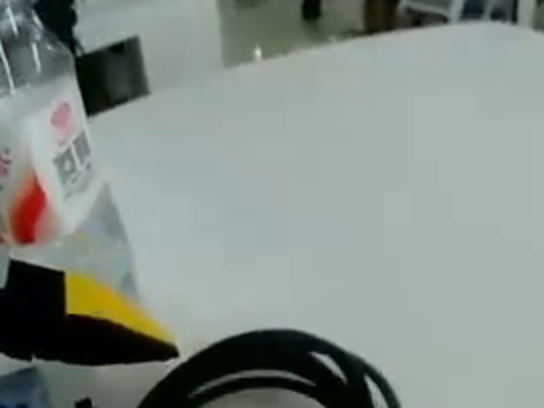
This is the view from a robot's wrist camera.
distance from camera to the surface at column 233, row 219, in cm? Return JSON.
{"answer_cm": 25.6}
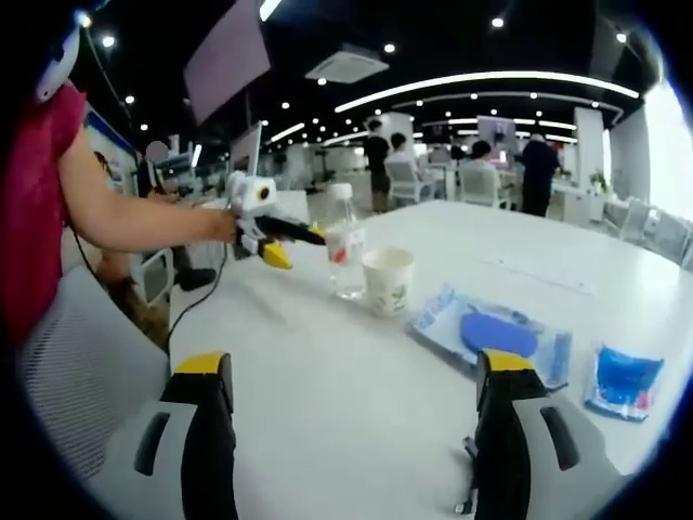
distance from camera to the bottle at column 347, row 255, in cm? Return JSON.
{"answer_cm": 33.2}
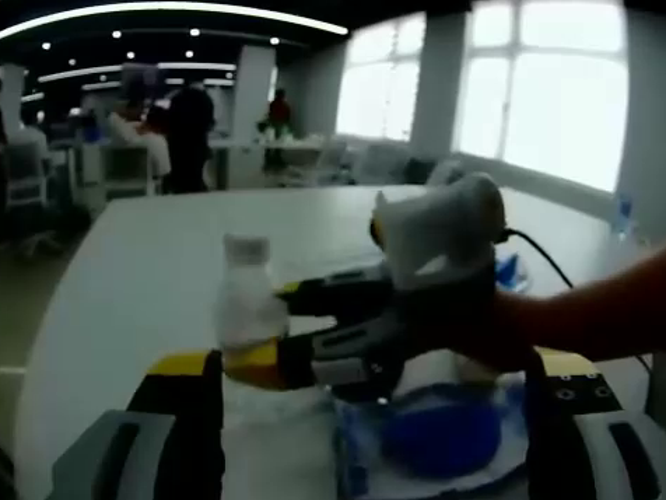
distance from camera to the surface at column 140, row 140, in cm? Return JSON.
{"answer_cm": 174.2}
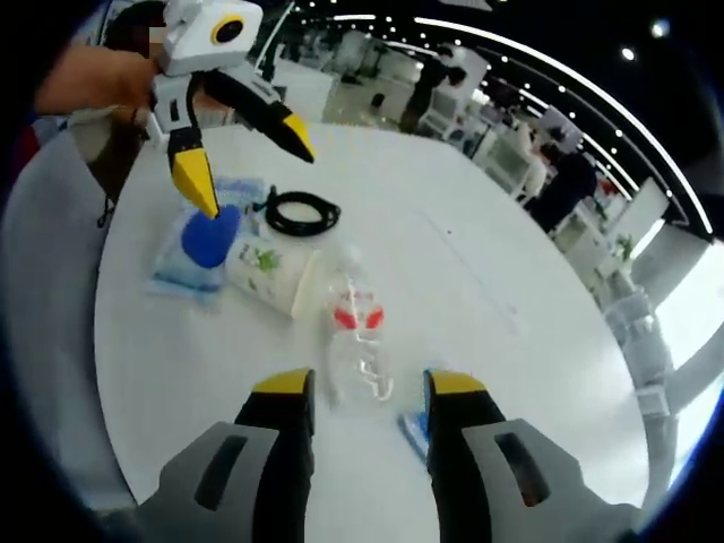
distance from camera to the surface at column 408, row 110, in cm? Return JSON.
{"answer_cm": 300.2}
